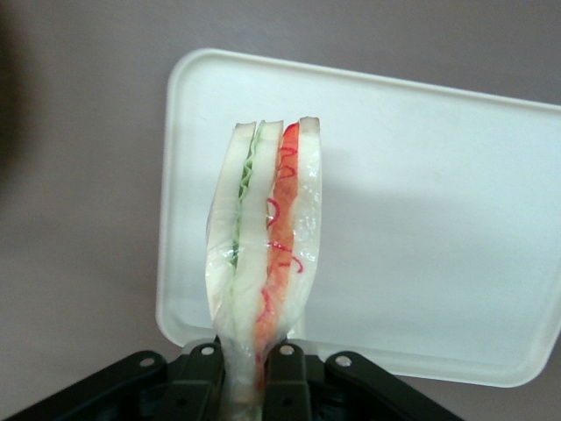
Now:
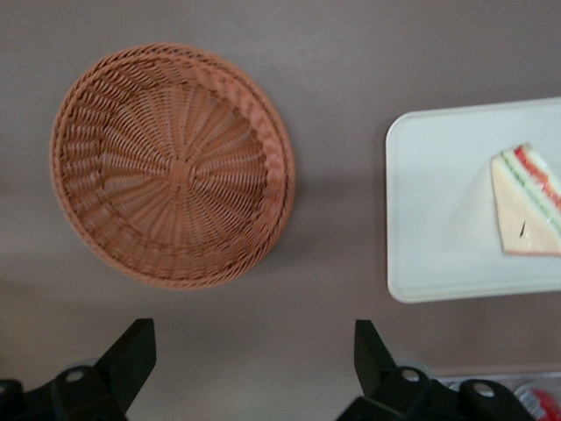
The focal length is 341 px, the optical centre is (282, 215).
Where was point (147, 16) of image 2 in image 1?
out of view
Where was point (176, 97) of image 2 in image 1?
out of view
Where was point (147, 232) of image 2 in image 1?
out of view
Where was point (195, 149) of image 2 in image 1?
out of view
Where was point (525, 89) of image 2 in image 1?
[402, 64]
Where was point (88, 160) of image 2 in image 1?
out of view
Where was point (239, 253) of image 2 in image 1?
out of view
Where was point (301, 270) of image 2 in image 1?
[32, 265]
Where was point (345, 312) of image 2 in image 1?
[98, 342]
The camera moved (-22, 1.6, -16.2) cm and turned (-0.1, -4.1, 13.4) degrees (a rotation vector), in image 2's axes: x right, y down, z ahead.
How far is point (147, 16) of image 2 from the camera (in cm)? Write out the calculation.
Same point in image 1: out of view, so can't triangulate
Depth by eye ~ 40.5 cm
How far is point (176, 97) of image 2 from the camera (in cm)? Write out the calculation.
Same point in image 1: out of view, so can't triangulate
Depth by eye ~ 41.8 cm
